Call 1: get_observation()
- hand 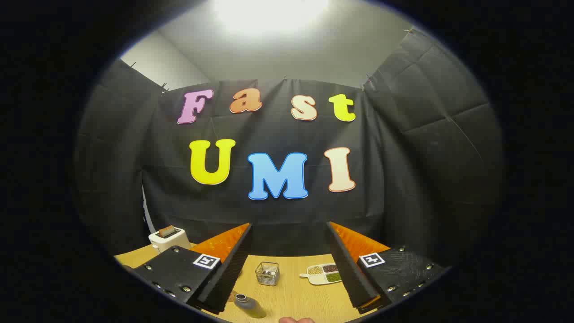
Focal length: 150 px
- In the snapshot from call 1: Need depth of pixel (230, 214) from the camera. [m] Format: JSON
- {"value_m": 0.760}
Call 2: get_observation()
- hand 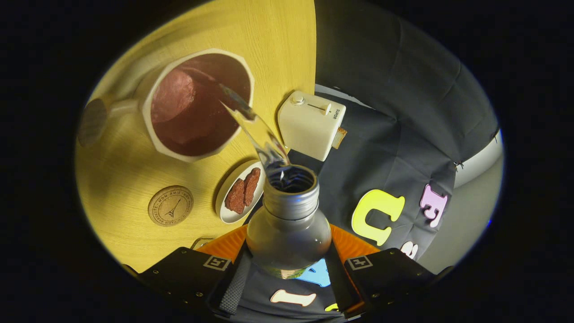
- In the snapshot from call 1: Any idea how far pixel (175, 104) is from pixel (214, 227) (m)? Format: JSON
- {"value_m": 1.145}
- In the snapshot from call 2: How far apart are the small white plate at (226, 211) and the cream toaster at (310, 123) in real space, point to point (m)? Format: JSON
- {"value_m": 0.323}
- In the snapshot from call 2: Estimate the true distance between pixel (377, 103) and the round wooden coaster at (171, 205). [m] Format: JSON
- {"value_m": 1.142}
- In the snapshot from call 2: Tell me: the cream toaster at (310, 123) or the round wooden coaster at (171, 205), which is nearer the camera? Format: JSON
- {"value": "round wooden coaster"}
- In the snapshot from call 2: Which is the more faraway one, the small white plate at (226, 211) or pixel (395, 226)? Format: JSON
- {"value": "pixel (395, 226)"}
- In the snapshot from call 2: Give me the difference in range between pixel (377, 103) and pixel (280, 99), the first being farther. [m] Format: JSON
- {"value_m": 0.437}
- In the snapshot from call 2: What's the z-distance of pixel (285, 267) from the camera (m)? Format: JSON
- {"value_m": 0.085}
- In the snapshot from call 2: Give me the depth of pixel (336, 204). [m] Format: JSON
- {"value_m": 0.663}
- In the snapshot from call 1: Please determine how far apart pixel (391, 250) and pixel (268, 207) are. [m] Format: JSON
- {"value_m": 0.768}
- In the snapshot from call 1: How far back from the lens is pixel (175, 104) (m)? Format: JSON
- {"value_m": 0.834}
